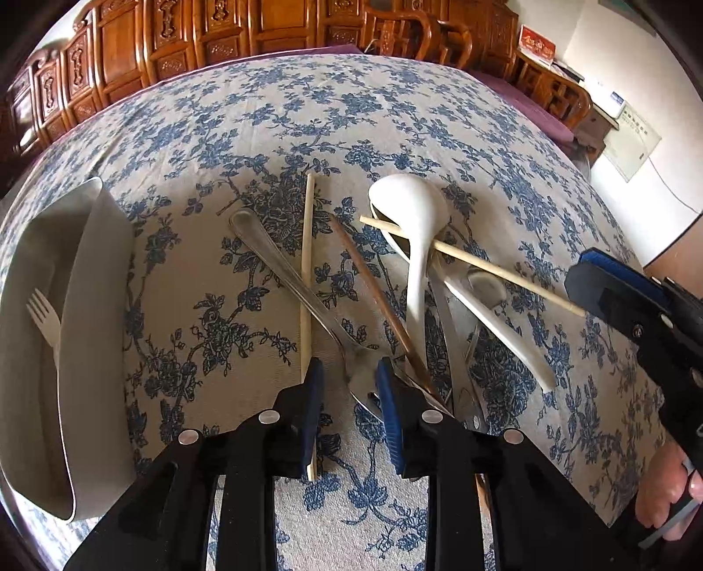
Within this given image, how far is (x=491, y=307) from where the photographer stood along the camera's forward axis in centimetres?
15.1

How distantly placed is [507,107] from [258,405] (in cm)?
58.3

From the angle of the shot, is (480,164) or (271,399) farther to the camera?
(480,164)

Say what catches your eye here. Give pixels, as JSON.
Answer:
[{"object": "grey tray", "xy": [97, 308]}]

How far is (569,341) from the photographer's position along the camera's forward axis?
150 millimetres

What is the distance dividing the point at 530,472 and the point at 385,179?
0.534 feet

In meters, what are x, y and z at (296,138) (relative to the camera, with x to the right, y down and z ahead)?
(-0.049, -0.145, 0.210)

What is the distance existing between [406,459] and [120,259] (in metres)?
0.19

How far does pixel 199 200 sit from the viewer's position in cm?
16.9

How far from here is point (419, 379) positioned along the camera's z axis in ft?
0.42

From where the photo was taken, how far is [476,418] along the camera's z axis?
12.2 centimetres

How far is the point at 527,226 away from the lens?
0.634ft

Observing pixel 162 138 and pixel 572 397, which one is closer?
pixel 572 397

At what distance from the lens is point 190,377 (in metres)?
0.12

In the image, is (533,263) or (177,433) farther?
(533,263)

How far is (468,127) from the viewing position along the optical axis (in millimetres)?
263

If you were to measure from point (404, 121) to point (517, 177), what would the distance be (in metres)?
0.14

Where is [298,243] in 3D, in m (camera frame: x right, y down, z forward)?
(-0.032, -0.033, 0.159)
